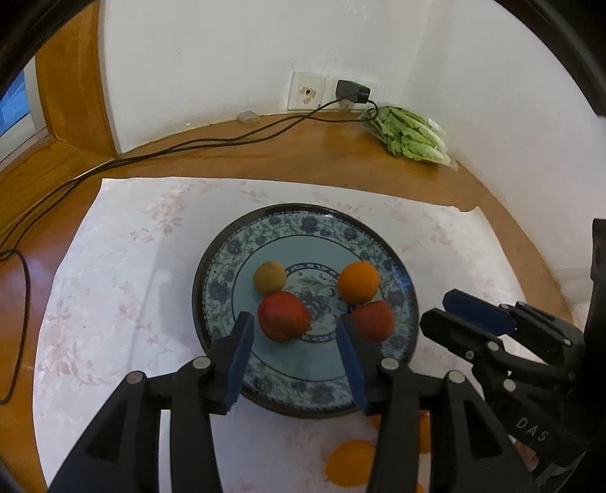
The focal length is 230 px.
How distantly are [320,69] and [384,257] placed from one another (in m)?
0.418

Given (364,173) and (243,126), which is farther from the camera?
(243,126)

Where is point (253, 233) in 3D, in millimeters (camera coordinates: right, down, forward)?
(-34, -22, 194)

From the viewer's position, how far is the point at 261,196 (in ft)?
0.805

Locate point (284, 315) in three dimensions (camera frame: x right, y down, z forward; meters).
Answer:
(-0.006, 0.034, 0.139)

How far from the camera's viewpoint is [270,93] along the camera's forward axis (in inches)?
14.01

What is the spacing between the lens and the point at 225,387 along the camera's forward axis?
0.232 feet

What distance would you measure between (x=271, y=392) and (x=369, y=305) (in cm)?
8.8

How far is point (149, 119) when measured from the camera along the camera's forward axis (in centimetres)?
26.2

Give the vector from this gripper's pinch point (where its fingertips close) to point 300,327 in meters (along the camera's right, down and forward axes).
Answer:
(0.004, 0.007, 0.011)

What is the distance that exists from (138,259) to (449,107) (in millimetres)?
762

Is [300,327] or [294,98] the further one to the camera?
[294,98]

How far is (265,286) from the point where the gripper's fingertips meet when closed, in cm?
4.1

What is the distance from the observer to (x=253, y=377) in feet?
0.431

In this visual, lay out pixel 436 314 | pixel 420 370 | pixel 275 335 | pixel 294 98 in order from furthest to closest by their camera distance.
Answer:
1. pixel 294 98
2. pixel 420 370
3. pixel 275 335
4. pixel 436 314

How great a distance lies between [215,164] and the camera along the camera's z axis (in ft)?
0.908

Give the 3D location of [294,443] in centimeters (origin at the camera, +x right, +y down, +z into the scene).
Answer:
(0.0, 12.1, 11.8)

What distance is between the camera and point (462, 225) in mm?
292

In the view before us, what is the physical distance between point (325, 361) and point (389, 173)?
31.2 centimetres

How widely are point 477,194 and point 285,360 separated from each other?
0.547 m

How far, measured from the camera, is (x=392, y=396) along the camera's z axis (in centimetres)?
6.1

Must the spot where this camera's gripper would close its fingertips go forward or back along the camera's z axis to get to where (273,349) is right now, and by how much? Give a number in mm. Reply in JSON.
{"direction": "forward", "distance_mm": 19}

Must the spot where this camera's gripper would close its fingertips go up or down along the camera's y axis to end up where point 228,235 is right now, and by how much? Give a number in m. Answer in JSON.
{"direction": "up", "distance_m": 0.054}

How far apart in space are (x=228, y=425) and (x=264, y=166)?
284 mm

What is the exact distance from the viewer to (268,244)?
0.197m

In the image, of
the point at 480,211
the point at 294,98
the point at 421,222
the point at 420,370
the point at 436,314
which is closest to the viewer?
the point at 436,314

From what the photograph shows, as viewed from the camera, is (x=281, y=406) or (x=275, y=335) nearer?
(x=281, y=406)
